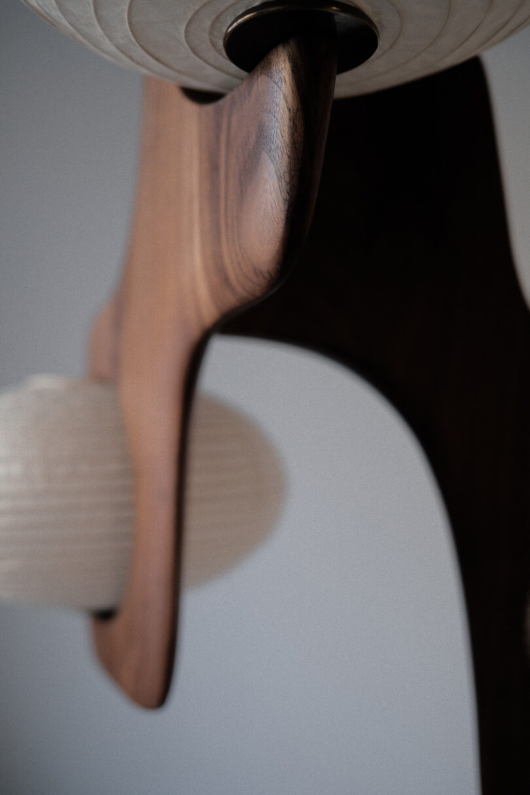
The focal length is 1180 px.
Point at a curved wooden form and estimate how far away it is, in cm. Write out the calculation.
Pixel: (195, 284)
Endpoints: (108, 671), (281, 46)
Apparent size = √((281 − 108)² + (671 − 46)²) = 649 px
Real size ≈ 38.0 cm
Depth = focal length × real size ÷ apparent size = 1180 × 38.0 ÷ 649 = 69.1 cm
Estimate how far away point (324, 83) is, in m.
0.51
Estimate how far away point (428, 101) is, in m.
0.71
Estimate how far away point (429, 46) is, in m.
0.51
